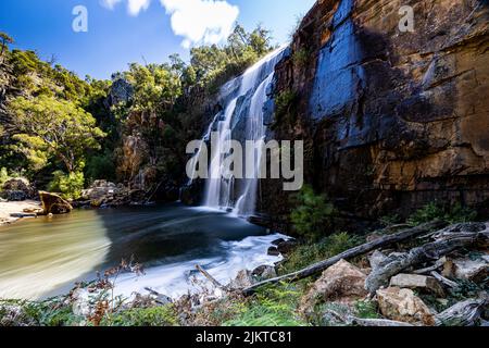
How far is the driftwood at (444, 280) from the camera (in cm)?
247.9
